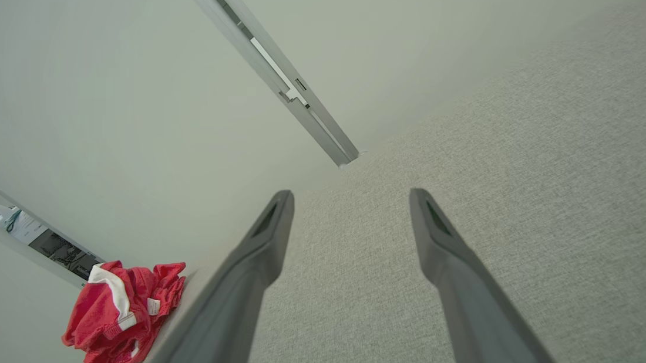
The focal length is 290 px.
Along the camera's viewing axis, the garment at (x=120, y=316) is 45cm out.
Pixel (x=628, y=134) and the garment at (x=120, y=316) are 63cm apart.
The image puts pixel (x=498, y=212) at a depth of 23cm.
